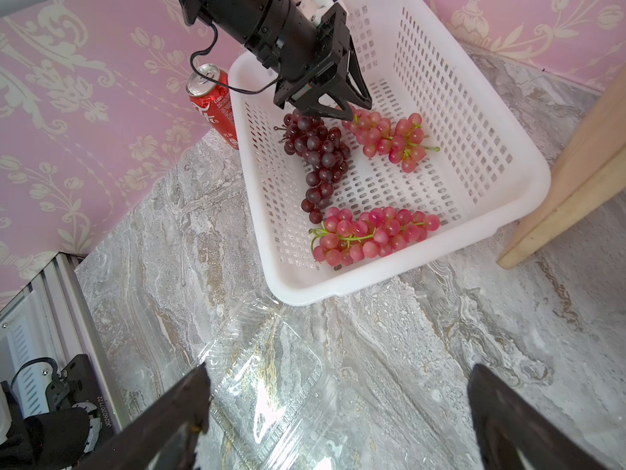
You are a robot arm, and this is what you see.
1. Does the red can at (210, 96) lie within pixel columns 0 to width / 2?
Yes.
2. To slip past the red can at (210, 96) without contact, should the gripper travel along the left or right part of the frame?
Right.
